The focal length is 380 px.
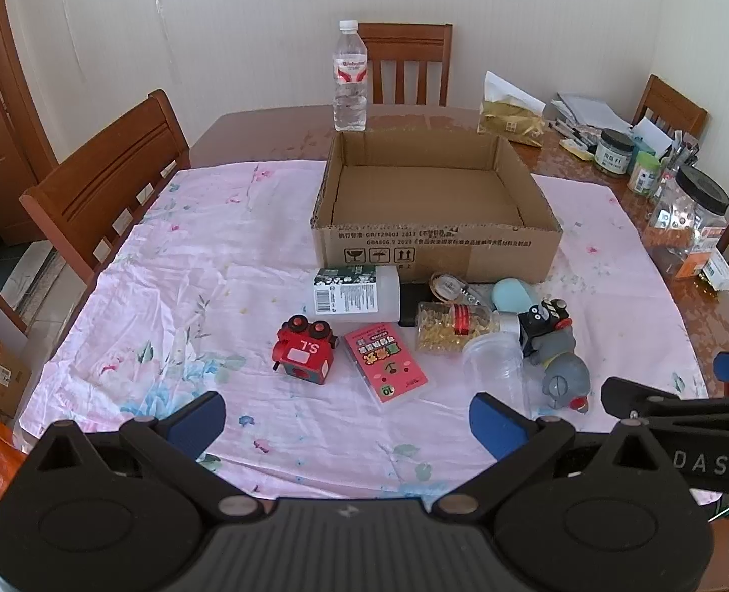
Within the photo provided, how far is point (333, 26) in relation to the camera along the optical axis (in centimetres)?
110.3

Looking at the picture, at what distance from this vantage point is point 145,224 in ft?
1.566

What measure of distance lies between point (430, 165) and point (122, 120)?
1.832ft

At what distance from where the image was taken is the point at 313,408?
0.301 meters

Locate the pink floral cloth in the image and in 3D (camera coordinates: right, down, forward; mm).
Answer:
(177, 271), at (-224, -31, 409)

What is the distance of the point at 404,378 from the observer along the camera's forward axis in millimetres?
308

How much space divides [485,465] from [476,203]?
1.103 ft

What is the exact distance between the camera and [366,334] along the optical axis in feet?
1.116

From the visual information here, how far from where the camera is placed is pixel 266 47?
115.6cm

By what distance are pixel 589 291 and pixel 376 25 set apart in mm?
1191

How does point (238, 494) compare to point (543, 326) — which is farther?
point (543, 326)

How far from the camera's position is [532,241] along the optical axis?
1.114 feet

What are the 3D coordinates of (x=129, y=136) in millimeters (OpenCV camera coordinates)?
(-433, -302, 551)

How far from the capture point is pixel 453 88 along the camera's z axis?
127.1 cm

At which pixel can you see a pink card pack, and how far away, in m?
(385, 366), 0.317 m

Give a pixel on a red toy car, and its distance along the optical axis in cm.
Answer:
(305,354), 30.6 cm

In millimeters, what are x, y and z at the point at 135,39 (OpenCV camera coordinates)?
(-919, -1069, 1048)

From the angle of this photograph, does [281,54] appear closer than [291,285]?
No

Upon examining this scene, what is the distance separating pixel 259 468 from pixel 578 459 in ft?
0.809

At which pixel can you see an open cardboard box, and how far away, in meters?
(433, 251), 0.354 meters

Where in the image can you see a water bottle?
(351, 78)

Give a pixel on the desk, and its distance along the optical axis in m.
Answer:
(262, 130), 0.684 m
